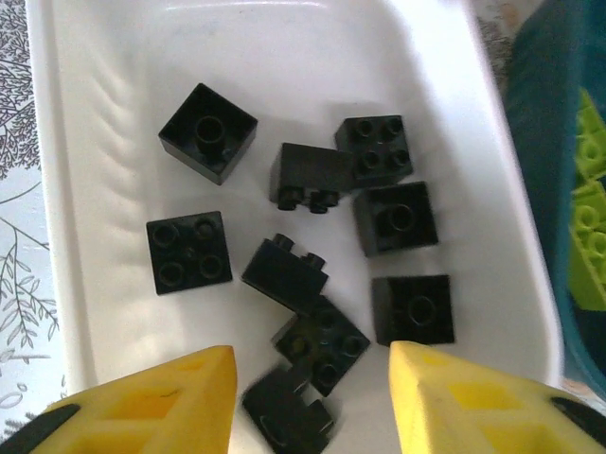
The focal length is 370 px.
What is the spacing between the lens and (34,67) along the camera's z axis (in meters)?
0.114

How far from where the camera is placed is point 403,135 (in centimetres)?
18.5

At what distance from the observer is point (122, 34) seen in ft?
0.572

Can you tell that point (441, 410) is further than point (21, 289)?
No

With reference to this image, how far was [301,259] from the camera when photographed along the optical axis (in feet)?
0.503

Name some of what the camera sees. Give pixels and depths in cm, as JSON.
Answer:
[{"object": "blurry black brick", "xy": [284, 412], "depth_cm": 15.1}, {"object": "white tray", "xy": [104, 86], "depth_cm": 15.9}]

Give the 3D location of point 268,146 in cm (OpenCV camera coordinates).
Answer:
(-2.0, -4.2, 19.1)

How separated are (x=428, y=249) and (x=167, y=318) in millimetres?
133

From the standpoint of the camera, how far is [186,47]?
0.191 metres

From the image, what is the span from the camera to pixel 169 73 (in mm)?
187

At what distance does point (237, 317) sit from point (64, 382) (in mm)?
77

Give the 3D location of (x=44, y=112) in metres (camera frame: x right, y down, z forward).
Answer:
(-0.081, -0.036, 0.112)

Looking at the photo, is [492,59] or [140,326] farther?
[492,59]

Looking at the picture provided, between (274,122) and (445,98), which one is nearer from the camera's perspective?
(445,98)

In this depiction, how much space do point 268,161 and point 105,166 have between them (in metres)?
0.075

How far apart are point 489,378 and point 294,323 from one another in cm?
9.9

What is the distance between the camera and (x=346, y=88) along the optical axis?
0.668 feet

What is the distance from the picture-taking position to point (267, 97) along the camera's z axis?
19.5 centimetres
